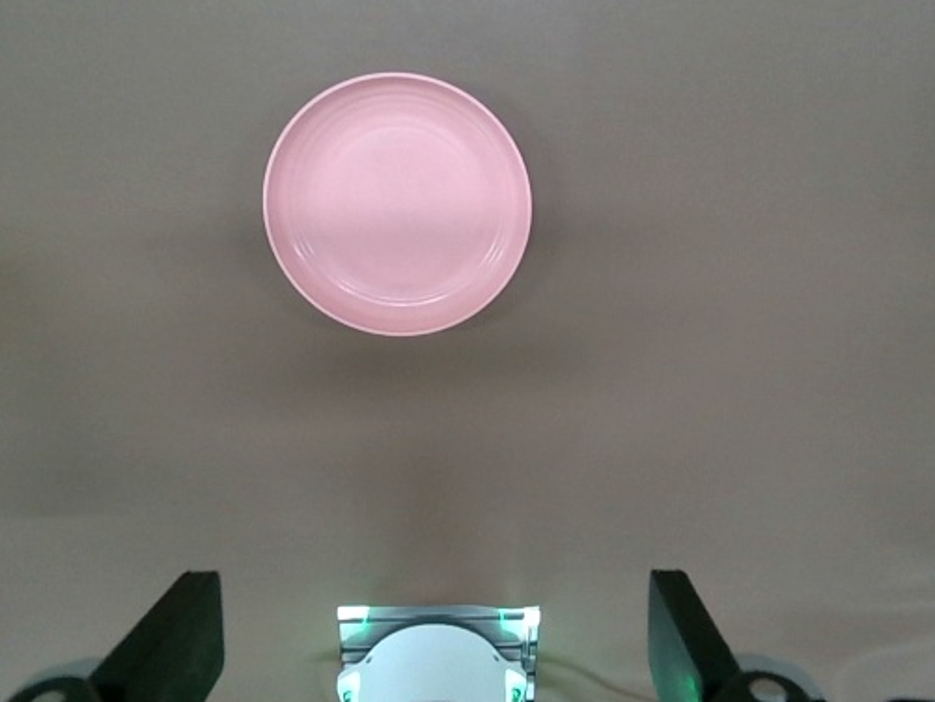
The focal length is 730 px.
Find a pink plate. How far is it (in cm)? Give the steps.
Pixel: (396, 193)
Edges: (302, 109), (491, 298)
Span in the image = sqrt((491 - 302)**2 + (298 - 109)**2) = 267 px
Physical span ~ 19.7 cm
Depth = focal length * physical span / span in the image = 730 * 19.7 / 267 = 53.9 cm
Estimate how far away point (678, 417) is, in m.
0.635
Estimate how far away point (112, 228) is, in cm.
55.3
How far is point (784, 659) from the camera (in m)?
0.739
